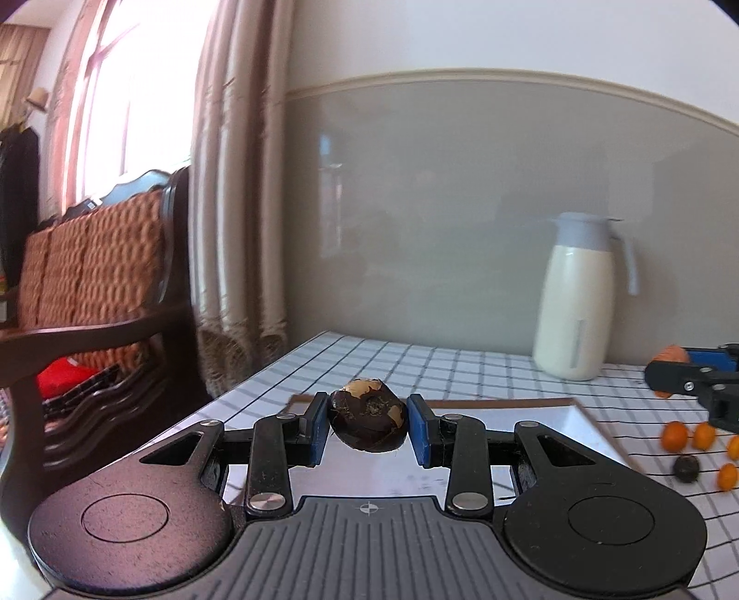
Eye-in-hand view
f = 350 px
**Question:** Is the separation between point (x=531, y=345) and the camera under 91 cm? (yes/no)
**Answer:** yes

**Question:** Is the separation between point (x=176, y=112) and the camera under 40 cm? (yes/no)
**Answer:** no

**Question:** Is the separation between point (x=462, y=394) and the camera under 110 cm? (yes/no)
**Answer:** yes

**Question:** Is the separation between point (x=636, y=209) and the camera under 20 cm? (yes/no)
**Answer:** no

